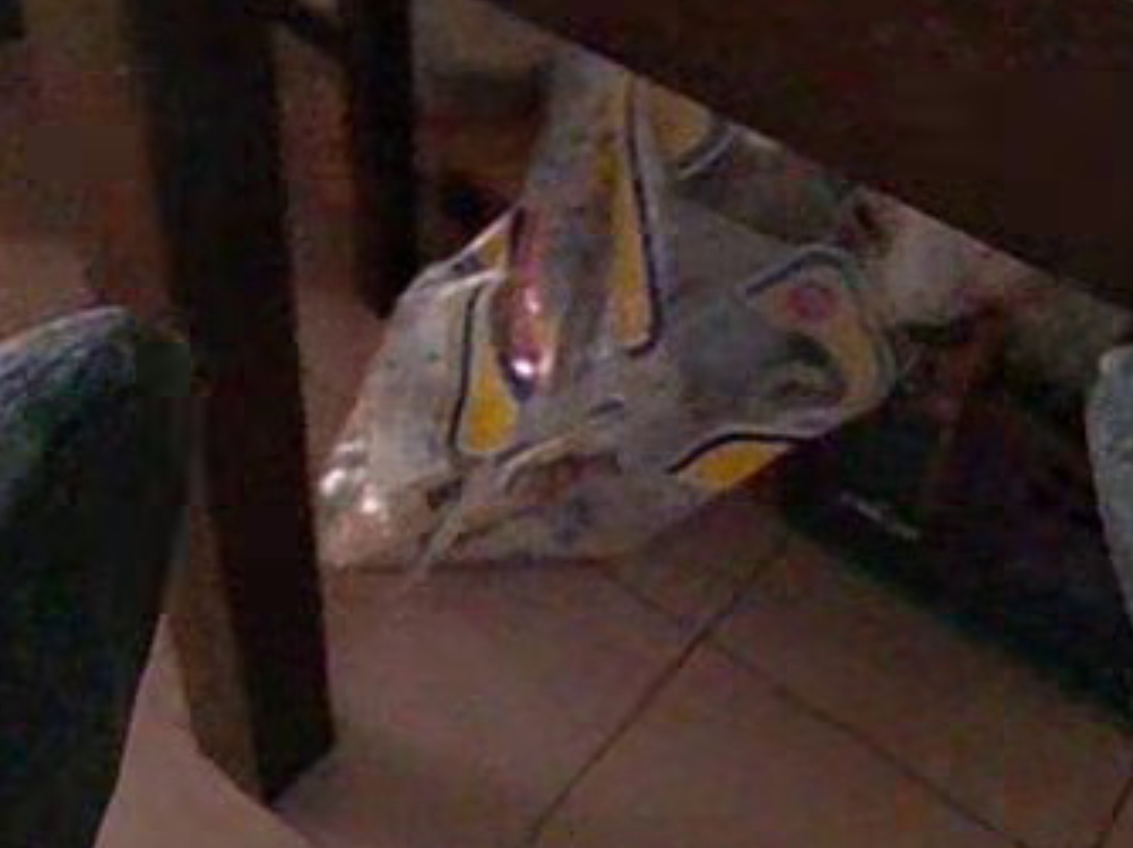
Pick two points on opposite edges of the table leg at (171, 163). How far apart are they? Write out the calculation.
Actual size ≈ 8.0 cm
Edge pixels: (75, 183), (278, 141)
Size in pixels = √((278 - 75)² + (183 - 141)²) = 207 px
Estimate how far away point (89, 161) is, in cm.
50.9
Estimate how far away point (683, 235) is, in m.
0.870
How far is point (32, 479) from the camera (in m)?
0.073
